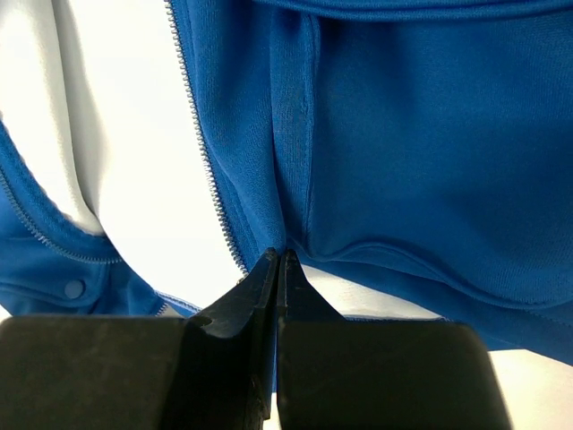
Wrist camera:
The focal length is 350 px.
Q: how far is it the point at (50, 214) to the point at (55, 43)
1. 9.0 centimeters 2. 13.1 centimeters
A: 1
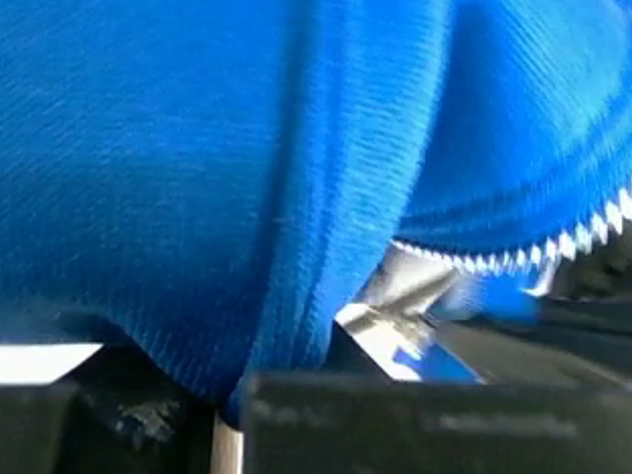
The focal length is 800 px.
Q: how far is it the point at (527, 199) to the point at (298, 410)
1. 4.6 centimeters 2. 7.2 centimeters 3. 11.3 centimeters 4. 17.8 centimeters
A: 2
